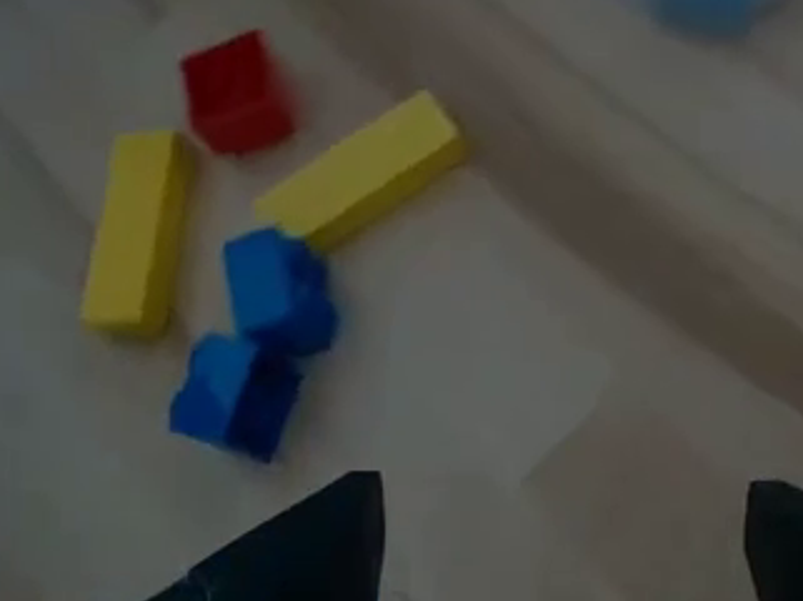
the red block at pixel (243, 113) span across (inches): 1.4
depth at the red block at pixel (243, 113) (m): 0.281
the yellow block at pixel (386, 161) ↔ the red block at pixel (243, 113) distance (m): 0.055
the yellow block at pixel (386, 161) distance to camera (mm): 271
